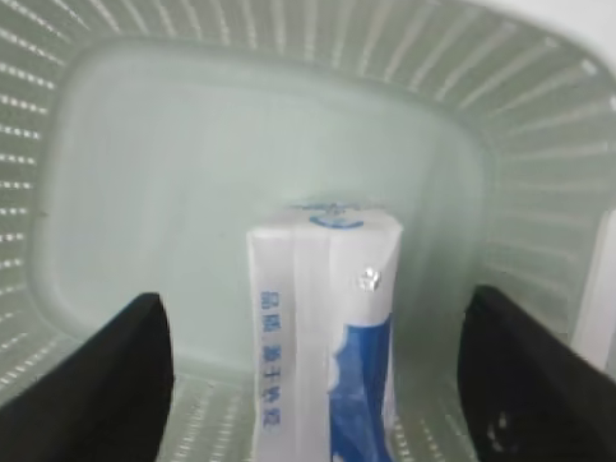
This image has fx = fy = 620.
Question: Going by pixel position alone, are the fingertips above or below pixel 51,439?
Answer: The fingertips appear above pixel 51,439 in the picture.

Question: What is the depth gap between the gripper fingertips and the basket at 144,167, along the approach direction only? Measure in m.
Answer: The basket at 144,167: 0.135 m.

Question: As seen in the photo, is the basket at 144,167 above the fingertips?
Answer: Yes.

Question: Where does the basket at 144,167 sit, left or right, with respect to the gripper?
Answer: Left.

